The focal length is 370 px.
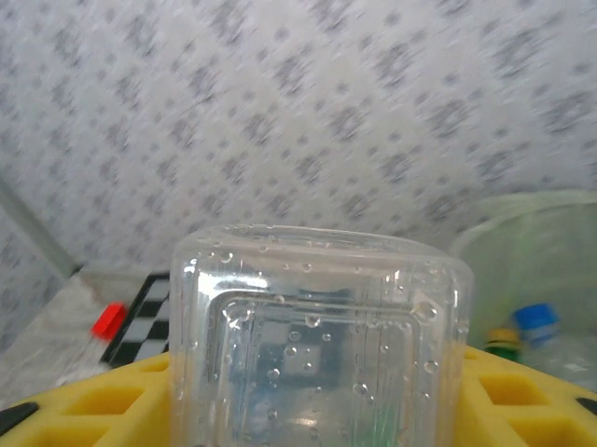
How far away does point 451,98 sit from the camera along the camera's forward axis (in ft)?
1.287

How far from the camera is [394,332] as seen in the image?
65 mm

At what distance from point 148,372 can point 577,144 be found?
47.6 cm

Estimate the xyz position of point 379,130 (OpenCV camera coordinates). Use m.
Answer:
(0.096, -0.112, 0.438)

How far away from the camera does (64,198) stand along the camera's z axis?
2.231 feet

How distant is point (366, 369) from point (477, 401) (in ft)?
0.063

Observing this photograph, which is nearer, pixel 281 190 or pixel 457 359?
pixel 457 359

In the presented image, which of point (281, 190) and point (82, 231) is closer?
point (281, 190)

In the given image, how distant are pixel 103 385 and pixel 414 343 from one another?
6.0cm

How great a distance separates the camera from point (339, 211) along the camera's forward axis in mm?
539

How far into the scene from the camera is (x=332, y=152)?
474 mm

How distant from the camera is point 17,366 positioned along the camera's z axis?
24.65 inches

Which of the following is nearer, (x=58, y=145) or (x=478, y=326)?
(x=478, y=326)

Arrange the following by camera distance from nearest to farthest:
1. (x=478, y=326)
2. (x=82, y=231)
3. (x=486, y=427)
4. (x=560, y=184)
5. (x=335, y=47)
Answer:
(x=486, y=427) < (x=478, y=326) < (x=335, y=47) < (x=560, y=184) < (x=82, y=231)

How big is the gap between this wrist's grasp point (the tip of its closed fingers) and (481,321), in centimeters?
31.2

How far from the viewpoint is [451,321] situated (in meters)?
0.066

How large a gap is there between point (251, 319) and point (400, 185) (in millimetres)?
446

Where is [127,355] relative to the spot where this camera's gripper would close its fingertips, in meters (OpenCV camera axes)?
(-0.265, 0.166, 0.460)

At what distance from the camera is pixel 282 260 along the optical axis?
0.067 meters

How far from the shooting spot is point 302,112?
446 mm

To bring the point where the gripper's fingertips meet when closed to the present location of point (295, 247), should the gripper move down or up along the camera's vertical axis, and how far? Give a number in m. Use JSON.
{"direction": "up", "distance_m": 0.031}

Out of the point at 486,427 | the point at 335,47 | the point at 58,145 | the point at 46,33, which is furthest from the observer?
the point at 58,145

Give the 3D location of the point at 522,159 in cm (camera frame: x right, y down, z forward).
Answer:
(25.8, -7.5, 41.8)

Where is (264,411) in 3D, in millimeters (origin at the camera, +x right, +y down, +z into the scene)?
(-6, 34, 66)

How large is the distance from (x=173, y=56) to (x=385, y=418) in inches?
18.59

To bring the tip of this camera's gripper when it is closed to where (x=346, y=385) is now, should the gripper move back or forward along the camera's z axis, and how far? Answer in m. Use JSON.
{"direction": "back", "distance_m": 0.028}
